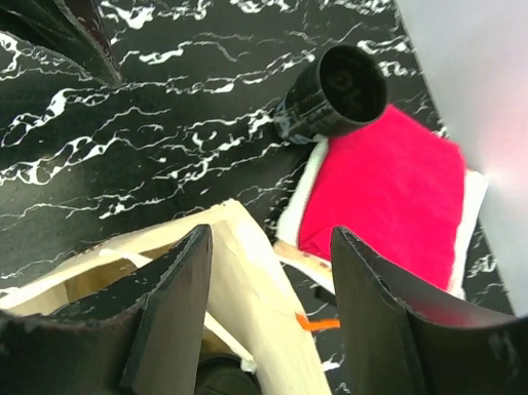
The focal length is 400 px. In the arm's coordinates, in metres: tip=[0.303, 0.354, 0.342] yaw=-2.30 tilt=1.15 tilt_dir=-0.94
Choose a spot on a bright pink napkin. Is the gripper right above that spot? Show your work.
Bright pink napkin: at (388, 183)
Going straight down, the gripper lands at: (147, 263)
Offset right in the image ≈ 0.278 m
Offset up in the image ≈ 0.099 m
Image right, in the arm's axes = (cos(yaw), sin(yaw)) = (cos(-2.30), sin(-2.30)) = (-0.666, -0.746)
Image up, in the arm's axes = (-sin(yaw), cos(yaw)) = (0.746, -0.666)
Move = offset right × image right + offset up × image up = 0.278 × (-0.666, -0.746) + 0.099 × (0.746, -0.666) = (-0.111, -0.273) m
Goal = tip + move = (0.303, 0.354) + (-0.111, -0.273) = (0.192, 0.081) m
Length of the move = √((-0.111)² + (-0.273)²) = 0.295 m
Lined up (within 0.02 m)? 0.295 ≥ 0.02, so no
